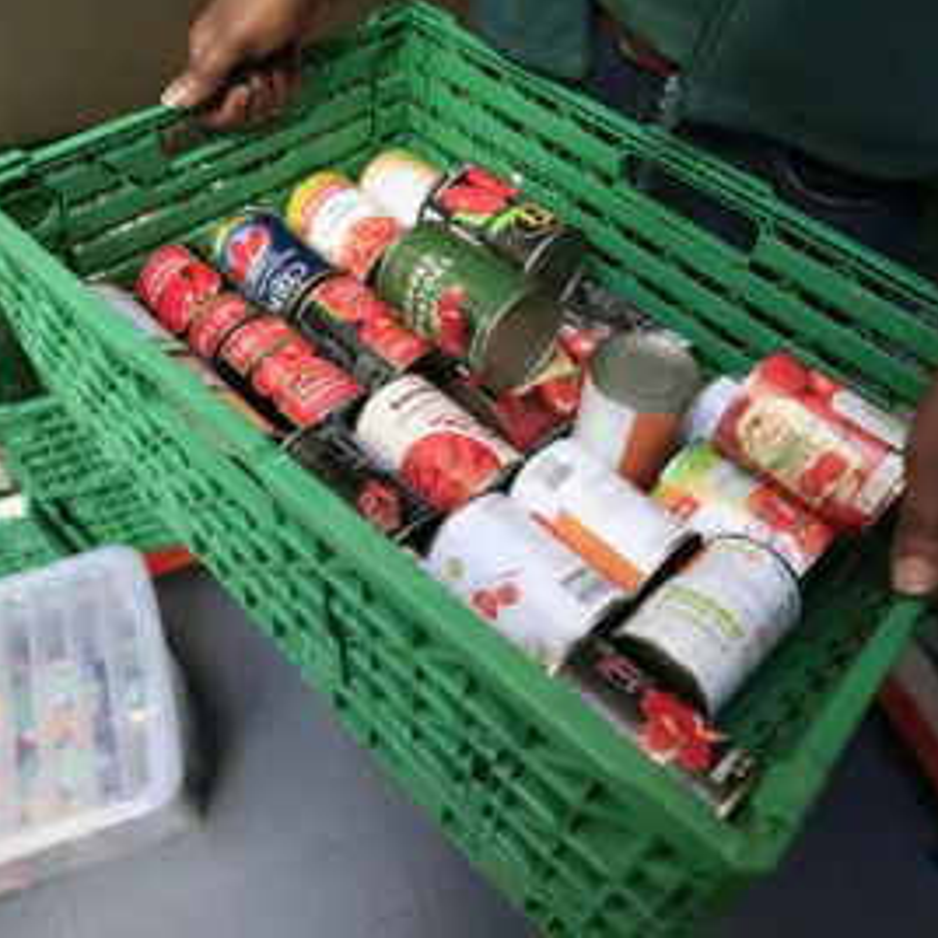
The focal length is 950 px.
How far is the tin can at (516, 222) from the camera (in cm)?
98.5
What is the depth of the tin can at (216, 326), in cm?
96.1
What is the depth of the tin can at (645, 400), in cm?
86.0
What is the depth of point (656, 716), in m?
0.667
